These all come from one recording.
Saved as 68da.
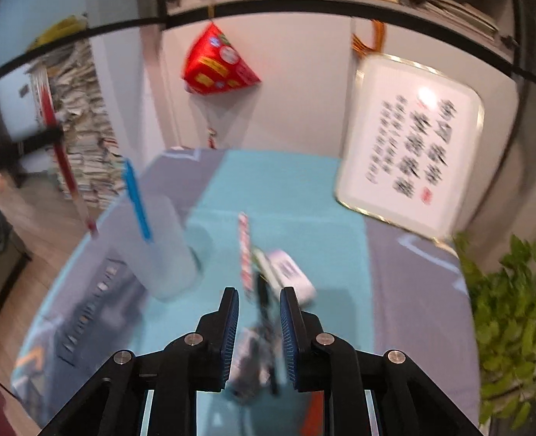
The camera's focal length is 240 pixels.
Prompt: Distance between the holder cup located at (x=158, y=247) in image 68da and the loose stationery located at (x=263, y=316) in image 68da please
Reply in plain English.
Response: Approximately 12.1 cm.

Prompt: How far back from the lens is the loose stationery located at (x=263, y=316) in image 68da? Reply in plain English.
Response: 22.3 cm.

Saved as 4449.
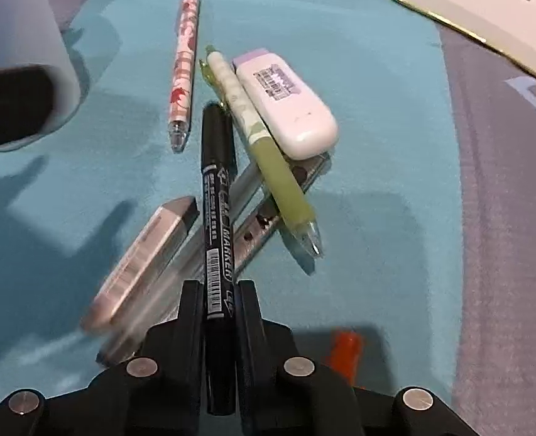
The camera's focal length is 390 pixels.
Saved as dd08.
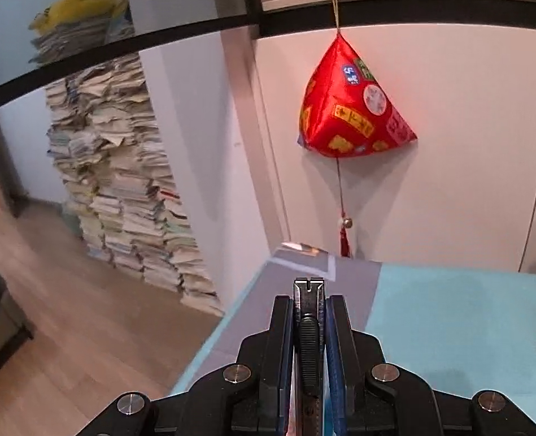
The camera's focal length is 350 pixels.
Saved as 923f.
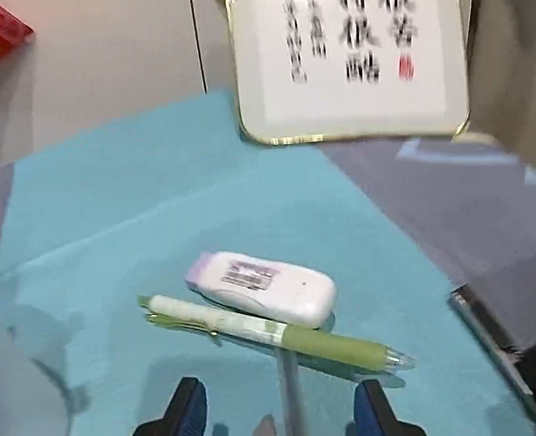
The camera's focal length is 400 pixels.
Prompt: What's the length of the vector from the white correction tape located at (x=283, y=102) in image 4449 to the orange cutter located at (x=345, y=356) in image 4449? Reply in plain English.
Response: The distance is about 10.2 cm.

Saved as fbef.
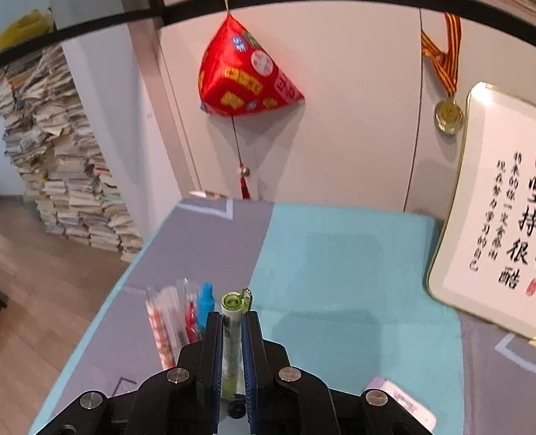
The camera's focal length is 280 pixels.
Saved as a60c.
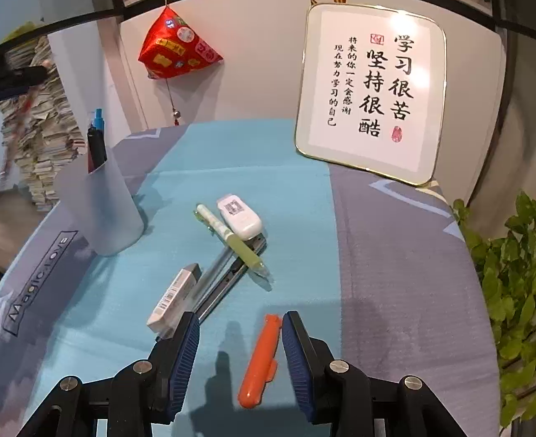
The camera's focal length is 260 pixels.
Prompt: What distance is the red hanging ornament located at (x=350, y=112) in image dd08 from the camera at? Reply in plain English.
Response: I'd estimate 45.4 cm.

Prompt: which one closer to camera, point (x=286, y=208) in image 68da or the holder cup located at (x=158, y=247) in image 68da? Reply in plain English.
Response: Looks like the holder cup located at (x=158, y=247) in image 68da.

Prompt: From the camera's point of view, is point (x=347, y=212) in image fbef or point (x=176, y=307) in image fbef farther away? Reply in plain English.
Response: Point (x=347, y=212) in image fbef is the more distant one.

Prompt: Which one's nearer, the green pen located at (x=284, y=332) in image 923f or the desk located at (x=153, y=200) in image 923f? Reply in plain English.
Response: It's the green pen.

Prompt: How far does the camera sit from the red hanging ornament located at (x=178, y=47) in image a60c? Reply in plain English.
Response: Somewhere near 45.3 cm.

